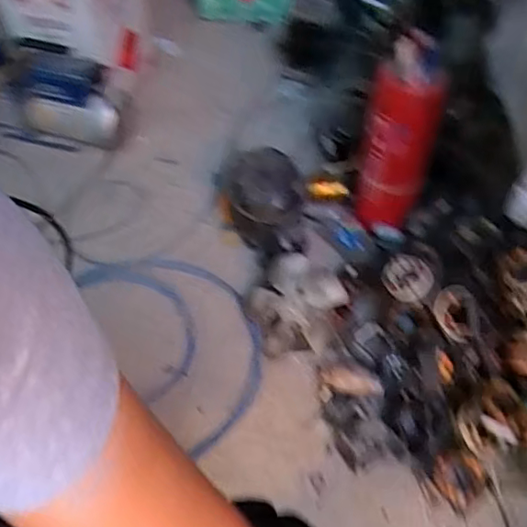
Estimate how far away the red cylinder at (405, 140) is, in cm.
105.6
